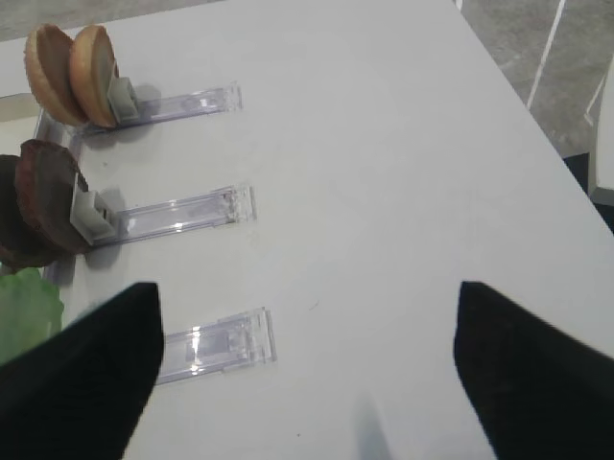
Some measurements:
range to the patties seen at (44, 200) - 0.333 metres
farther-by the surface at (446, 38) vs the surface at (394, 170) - 0.110 metres
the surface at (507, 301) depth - 0.106 metres
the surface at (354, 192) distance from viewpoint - 0.409 metres
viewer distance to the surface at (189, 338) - 0.340 metres
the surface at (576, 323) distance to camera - 0.322 metres
